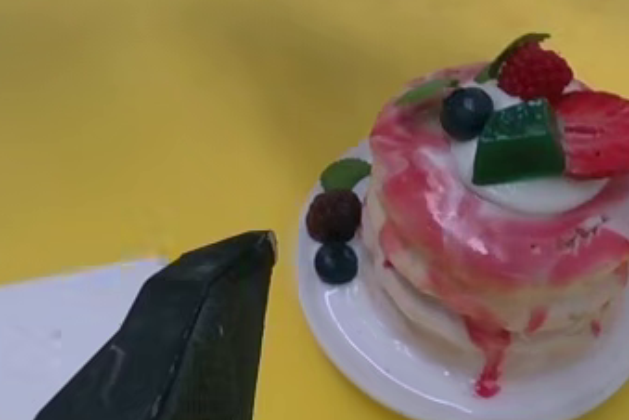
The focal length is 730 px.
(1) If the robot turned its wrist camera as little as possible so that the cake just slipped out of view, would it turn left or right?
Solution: left
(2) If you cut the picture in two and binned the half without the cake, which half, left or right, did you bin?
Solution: left
